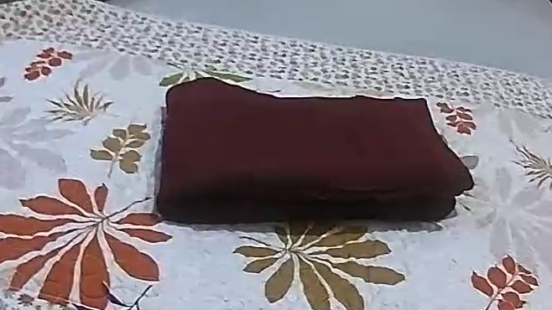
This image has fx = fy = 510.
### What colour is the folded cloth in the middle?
Dark maroon

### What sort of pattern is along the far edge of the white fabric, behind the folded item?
Small, repeated leaf-like specks

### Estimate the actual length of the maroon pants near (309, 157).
32.3 cm

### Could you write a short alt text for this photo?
A folded piece of fabric lies on a bedspread-like cloth printed with leaves.

